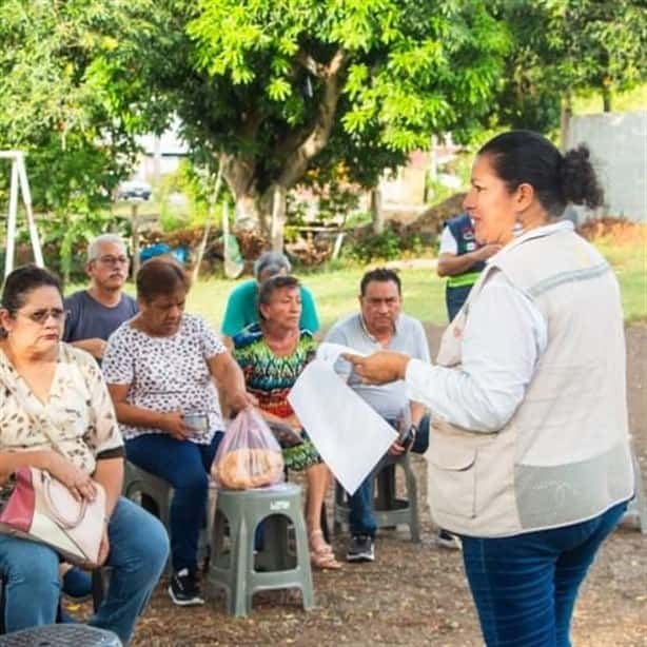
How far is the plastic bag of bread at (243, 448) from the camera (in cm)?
550.8
